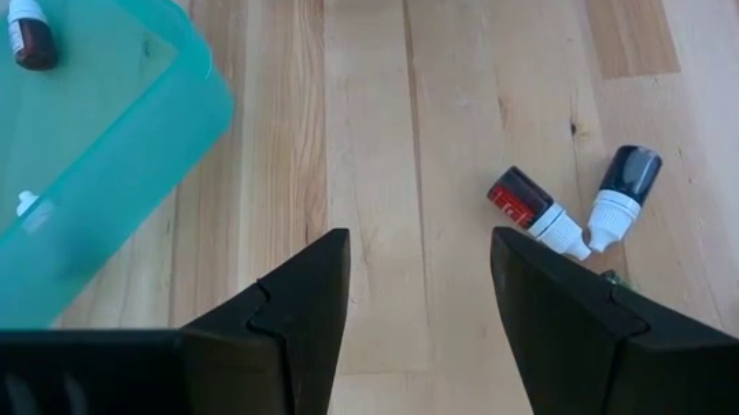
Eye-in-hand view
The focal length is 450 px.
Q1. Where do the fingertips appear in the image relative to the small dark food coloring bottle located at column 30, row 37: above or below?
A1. In the image, the fingertips are below the small dark food coloring bottle located at column 30, row 37.

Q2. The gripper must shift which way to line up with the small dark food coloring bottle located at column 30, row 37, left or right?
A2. That's left.

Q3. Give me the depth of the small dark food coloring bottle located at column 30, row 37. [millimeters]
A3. I'd say 240 millimetres.

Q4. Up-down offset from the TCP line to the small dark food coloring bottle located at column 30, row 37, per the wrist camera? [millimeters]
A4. Just 43 millimetres up.

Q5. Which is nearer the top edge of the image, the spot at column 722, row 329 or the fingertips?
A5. The fingertips are closer to the top edge than the spot at column 722, row 329.

